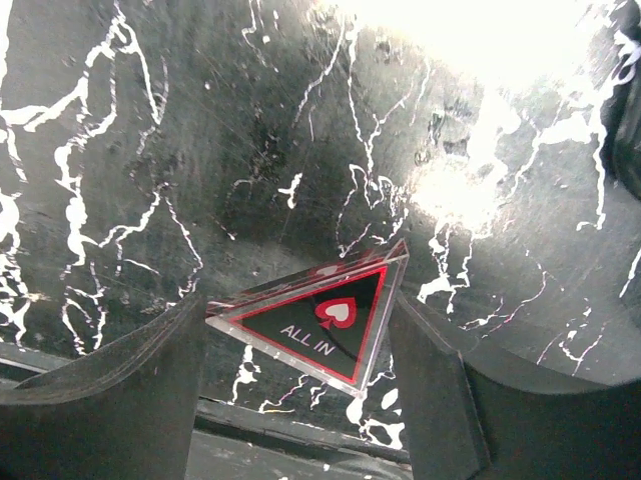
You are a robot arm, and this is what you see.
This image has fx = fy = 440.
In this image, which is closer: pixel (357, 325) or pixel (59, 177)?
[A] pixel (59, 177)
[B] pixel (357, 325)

[B] pixel (357, 325)

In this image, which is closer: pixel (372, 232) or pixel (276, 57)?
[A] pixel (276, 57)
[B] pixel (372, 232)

[A] pixel (276, 57)

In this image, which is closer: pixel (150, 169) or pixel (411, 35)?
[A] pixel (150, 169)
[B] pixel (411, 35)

[B] pixel (411, 35)

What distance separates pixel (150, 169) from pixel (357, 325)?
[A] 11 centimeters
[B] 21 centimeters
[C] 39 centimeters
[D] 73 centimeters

[A] 11 centimeters

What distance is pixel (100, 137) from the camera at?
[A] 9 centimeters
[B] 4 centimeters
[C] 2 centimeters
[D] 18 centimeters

[D] 18 centimeters

